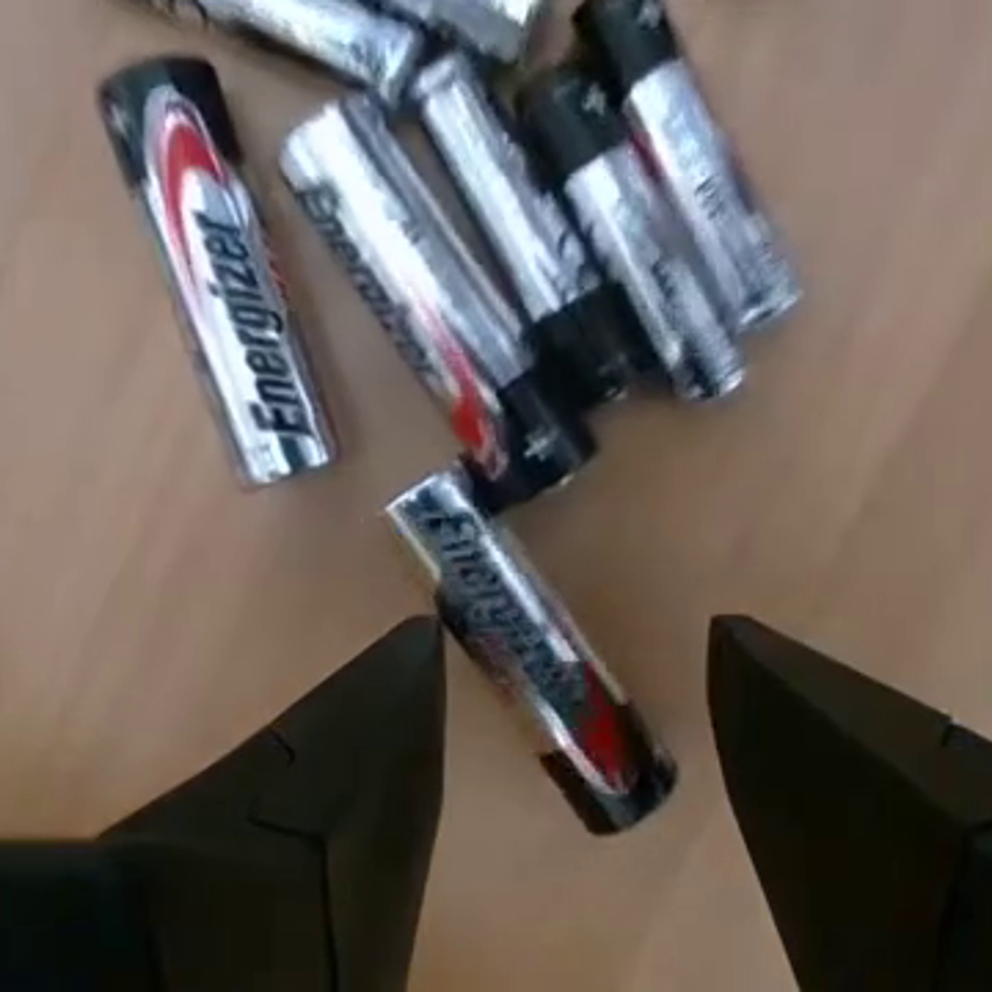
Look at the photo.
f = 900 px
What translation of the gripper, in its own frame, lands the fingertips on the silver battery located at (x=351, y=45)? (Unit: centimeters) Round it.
Using the gripper's own axes, the move from the fingertips to the silver battery located at (x=351, y=45) is 3 centimeters left, 7 centimeters up and 1 centimeter forward.
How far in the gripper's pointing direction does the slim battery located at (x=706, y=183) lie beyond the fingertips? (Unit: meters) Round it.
0.01 meters.
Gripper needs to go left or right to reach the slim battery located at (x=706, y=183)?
Confirmed: right.
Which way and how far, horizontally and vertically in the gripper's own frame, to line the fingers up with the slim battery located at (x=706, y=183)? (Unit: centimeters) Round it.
To line the gripper up with the slim battery located at (x=706, y=183) in its own frame, it should move 1 centimeter right and 6 centimeters up.
